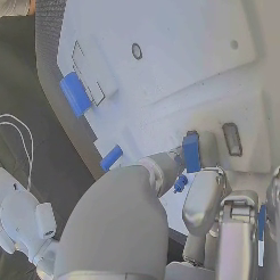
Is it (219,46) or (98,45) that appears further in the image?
(98,45)

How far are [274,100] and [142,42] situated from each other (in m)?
0.109

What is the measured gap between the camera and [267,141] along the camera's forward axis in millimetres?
82

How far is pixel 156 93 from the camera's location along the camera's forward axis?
0.146m

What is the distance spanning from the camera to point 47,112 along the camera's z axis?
3.015 ft

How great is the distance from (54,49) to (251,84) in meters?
0.400

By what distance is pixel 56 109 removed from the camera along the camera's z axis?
61.5cm

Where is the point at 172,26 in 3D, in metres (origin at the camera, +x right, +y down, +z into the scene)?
(0.019, -0.066, 0.101)

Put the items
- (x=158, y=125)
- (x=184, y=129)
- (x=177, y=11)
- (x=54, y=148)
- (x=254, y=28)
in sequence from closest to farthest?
(x=254, y=28)
(x=177, y=11)
(x=184, y=129)
(x=158, y=125)
(x=54, y=148)

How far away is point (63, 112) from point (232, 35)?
0.574 meters

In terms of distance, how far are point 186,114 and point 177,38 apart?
5.4cm

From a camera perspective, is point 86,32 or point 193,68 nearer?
point 193,68

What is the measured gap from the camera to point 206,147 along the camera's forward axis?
11.2 centimetres

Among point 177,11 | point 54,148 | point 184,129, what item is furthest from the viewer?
point 54,148

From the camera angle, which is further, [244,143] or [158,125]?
[158,125]

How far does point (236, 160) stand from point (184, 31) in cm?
8.9

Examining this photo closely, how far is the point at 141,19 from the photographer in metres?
0.119

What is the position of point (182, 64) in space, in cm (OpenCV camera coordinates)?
(2.9, -4.6, 10.9)

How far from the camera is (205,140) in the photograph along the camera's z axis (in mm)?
113

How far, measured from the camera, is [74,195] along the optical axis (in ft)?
3.255

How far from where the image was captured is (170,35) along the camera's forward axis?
106 millimetres

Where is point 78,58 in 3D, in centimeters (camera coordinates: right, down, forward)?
(-8.6, -8.9, 20.0)

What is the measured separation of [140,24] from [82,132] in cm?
40.0
